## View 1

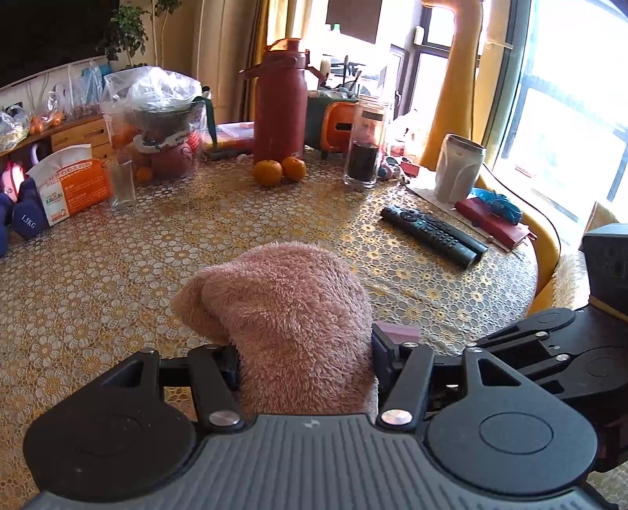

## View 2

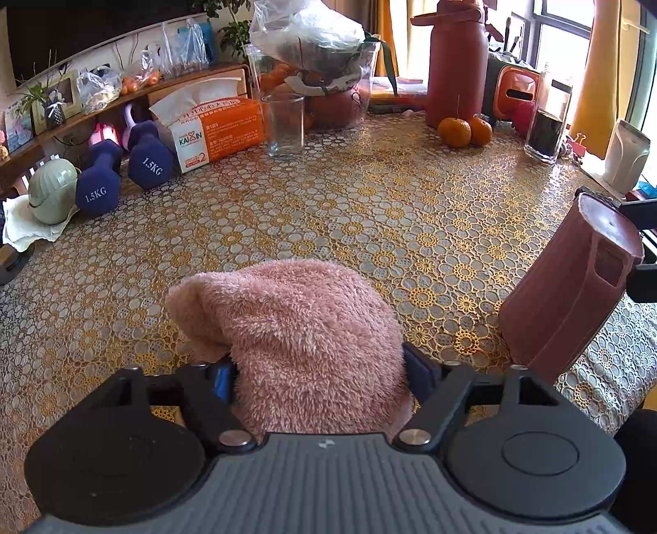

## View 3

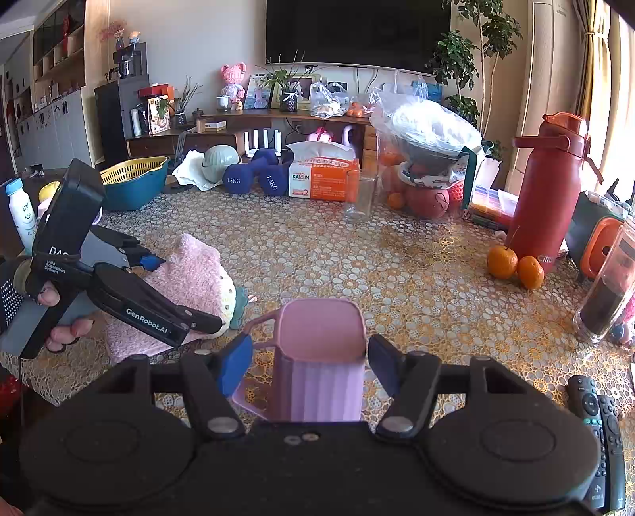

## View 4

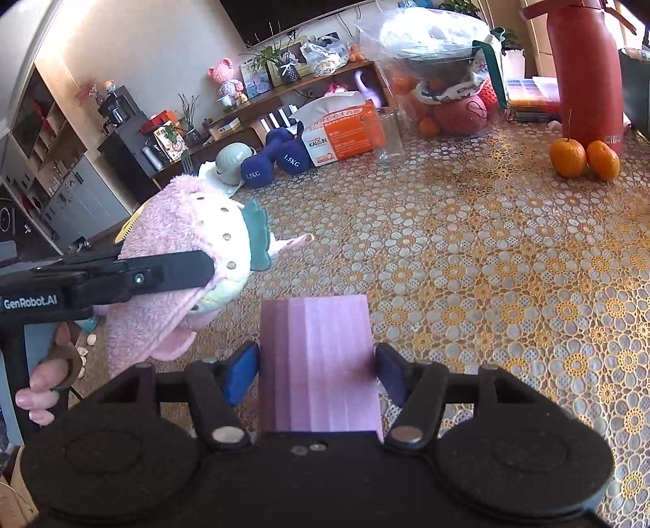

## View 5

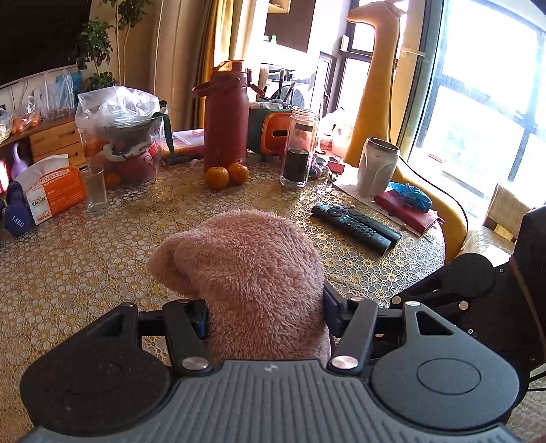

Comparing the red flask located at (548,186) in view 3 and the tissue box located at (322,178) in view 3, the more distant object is the tissue box.
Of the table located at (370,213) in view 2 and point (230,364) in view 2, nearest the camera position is point (230,364) in view 2.
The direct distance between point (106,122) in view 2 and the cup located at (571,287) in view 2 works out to 1769 mm.
